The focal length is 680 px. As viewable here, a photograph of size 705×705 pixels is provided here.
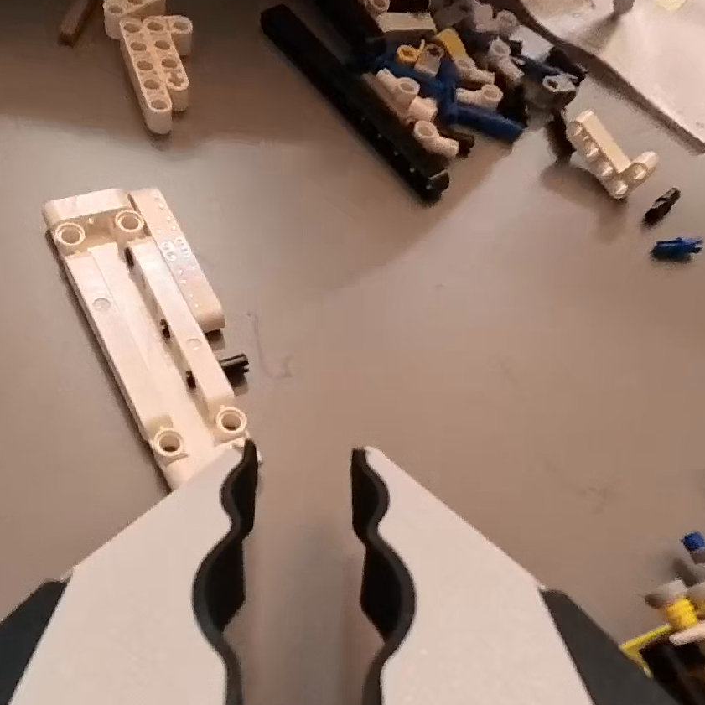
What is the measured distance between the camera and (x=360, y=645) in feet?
0.482

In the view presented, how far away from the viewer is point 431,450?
0.599 ft

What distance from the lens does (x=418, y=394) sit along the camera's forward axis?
0.630ft

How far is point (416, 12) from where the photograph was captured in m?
0.272

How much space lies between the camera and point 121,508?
151mm

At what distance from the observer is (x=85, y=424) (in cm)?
16.1

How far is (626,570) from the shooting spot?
0.580ft

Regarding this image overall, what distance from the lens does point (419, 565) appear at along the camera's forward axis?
0.094m
